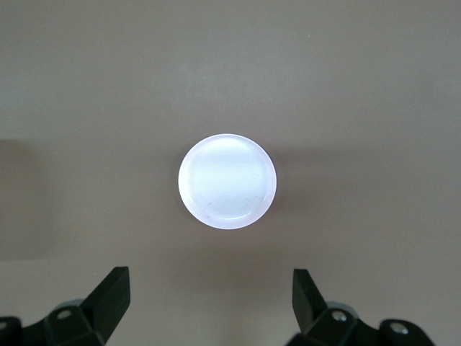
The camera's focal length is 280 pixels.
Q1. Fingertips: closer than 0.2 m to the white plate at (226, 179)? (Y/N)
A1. N

